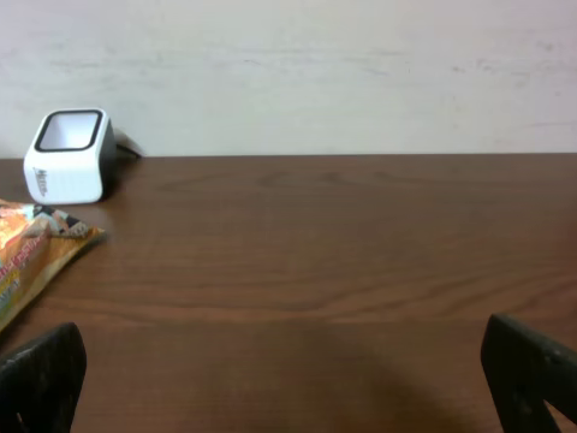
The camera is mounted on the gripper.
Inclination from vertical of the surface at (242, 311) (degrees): 90 degrees
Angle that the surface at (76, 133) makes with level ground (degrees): 22 degrees
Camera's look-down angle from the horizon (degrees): 32 degrees
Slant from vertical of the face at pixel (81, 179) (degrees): 3 degrees
